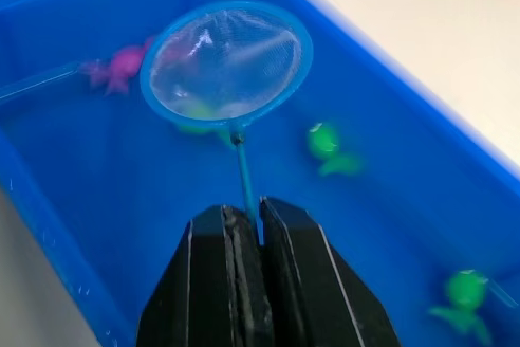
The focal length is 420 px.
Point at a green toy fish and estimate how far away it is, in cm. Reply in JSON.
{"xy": [467, 287], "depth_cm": 20.3}
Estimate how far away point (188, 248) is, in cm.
7.1
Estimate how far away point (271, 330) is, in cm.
6.1
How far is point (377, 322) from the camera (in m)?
0.060
